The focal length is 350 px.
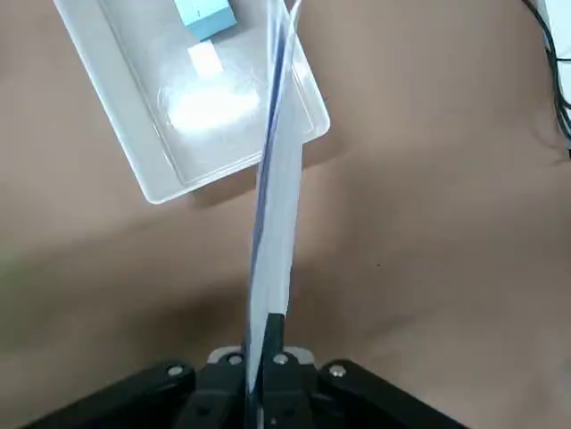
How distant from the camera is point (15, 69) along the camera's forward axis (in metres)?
0.505

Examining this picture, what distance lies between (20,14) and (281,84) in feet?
1.858

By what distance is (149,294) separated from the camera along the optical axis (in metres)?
0.555

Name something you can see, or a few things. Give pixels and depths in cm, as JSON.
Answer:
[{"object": "white sheet", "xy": [276, 205], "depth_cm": 16.1}]

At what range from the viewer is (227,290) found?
547 millimetres

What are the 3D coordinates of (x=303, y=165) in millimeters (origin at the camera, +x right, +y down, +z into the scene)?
(24, -78, 507)

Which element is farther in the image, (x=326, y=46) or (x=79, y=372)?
(x=79, y=372)

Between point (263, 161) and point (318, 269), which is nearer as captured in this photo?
point (263, 161)

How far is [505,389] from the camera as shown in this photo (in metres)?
0.550

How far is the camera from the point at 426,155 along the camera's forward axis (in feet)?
1.631

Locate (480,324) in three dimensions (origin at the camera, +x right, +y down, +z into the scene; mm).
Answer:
(301, 164, 535)

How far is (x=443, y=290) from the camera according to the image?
1.735 ft

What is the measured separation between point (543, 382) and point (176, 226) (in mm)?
628

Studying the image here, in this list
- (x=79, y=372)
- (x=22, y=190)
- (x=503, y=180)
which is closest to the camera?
(x=503, y=180)

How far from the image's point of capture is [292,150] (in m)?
0.175

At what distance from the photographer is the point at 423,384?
55.7 centimetres

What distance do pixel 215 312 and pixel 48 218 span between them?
0.302 meters

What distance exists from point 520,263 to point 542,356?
158 mm
